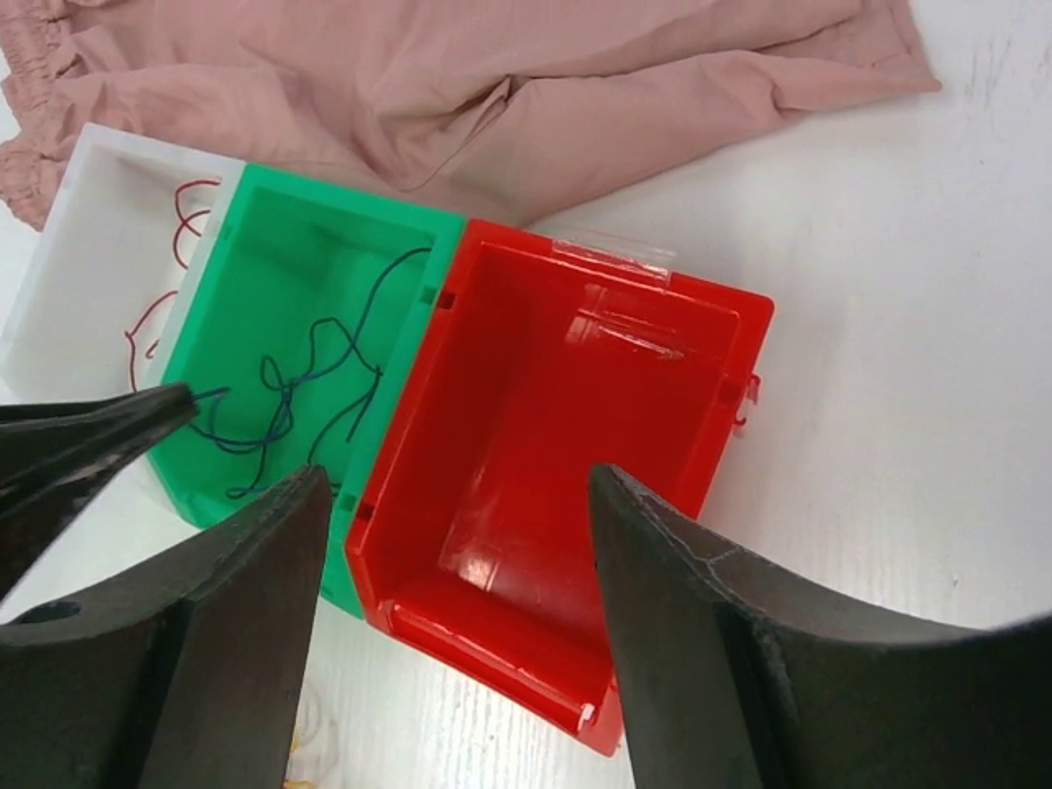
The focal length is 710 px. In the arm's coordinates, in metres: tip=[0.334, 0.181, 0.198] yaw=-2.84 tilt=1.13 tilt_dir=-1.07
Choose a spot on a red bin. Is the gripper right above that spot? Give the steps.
Red bin: pixel (584, 369)
Spot straight below the gripper: (618, 510)
Error right in the image ≈ -0.012 m
Error up in the image ≈ 0.066 m
Image right, in the arm's axes = (cos(yaw), sin(yaw)) = (cos(-2.84), sin(-2.84)) = (-0.955, -0.297)
Image up, in the arm's axes = (-sin(yaw), cos(yaw)) = (0.297, -0.955)
Move = error right × image right + error up × image up = -0.012 × (-0.955, -0.297) + 0.066 × (0.297, -0.955) = (0.031, -0.059) m
Goal = tip + move = (0.334, 0.181) + (0.031, -0.059) = (0.365, 0.122) m
Length of the move = √(0.031² + (-0.059)²) = 0.067 m
Lined up (within 0.02 m)? 0.067 ≥ 0.02, so no
